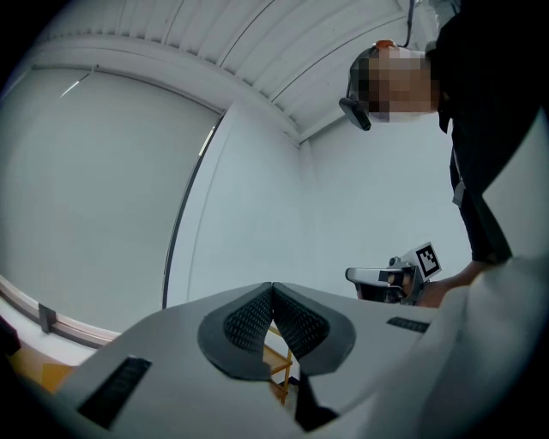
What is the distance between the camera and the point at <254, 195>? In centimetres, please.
92.0 cm.
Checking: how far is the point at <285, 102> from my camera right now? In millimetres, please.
1262 mm.
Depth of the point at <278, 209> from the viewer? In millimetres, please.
1055 mm.
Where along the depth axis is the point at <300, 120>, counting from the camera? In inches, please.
58.3 in.
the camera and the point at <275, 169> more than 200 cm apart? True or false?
False.
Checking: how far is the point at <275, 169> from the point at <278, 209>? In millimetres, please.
400 mm.
